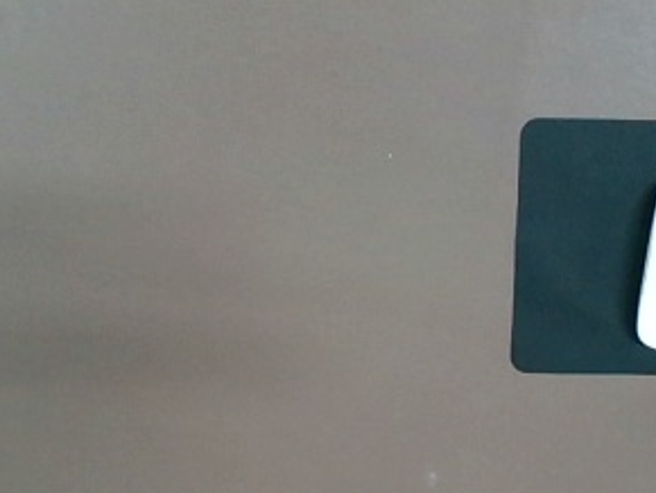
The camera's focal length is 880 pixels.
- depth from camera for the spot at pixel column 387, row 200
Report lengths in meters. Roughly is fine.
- 0.55 meters
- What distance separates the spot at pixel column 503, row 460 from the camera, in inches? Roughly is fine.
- 23 inches
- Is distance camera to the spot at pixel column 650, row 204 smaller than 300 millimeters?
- no
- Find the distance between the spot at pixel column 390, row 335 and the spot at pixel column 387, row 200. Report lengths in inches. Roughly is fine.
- 3 inches
